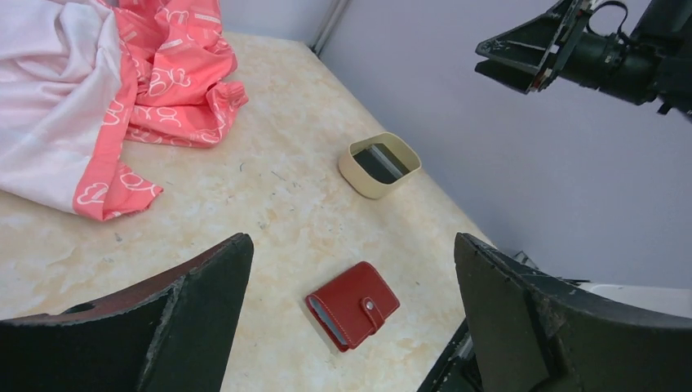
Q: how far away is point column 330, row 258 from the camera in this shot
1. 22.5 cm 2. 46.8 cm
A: 2
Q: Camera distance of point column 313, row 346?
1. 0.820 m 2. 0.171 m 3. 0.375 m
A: 3
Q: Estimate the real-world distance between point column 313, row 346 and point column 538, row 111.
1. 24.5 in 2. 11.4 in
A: 1
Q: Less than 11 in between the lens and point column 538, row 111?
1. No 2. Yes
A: 1
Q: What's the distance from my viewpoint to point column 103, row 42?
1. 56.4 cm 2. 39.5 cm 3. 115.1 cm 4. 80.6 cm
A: 2
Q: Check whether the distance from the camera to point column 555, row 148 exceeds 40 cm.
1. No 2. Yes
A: 2
